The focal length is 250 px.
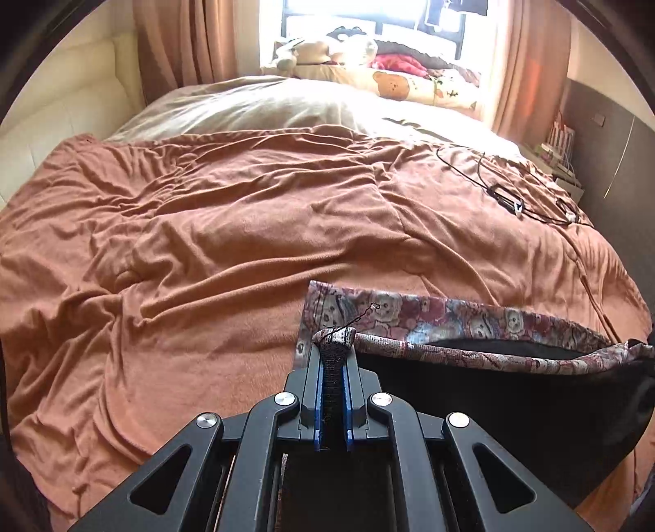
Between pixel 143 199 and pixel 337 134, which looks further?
pixel 337 134

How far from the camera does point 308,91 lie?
62.4cm

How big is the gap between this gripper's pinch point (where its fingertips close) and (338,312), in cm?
11.7

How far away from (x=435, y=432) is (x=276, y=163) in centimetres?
46.6

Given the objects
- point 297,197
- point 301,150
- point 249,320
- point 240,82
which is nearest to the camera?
point 249,320

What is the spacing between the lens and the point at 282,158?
44.9 cm

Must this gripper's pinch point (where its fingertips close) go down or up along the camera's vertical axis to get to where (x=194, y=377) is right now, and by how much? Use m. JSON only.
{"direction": "down", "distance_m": 0.056}

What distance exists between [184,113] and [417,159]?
26.29 inches

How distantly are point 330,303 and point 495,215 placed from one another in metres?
0.330

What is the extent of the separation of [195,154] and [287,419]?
1.919 ft

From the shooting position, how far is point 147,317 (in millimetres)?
230

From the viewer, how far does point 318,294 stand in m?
0.252

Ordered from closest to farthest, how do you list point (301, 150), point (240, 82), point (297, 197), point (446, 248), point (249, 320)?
point (249, 320)
point (446, 248)
point (297, 197)
point (301, 150)
point (240, 82)

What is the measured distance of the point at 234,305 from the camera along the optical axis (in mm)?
247

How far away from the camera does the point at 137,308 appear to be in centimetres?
23.1

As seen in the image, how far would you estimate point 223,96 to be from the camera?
2.012ft

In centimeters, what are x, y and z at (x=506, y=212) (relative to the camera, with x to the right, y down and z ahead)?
(33.6, -13.3, 37.6)

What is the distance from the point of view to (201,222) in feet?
0.998

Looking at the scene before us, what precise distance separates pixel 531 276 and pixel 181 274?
1.602 ft

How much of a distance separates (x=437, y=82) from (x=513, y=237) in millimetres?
1218

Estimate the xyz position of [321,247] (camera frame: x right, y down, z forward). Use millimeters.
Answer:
(-9, -43, 301)

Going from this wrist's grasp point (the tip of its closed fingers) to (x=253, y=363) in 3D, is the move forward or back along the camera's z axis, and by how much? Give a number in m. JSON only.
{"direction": "forward", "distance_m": 0.091}

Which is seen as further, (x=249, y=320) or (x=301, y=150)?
(x=301, y=150)

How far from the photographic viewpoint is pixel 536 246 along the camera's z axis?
0.314 m

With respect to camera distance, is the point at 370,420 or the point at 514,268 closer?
the point at 370,420

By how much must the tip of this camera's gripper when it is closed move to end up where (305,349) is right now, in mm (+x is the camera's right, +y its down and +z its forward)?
(-22, 27, 98)

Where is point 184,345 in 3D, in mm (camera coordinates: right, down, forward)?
(-149, 65, 222)
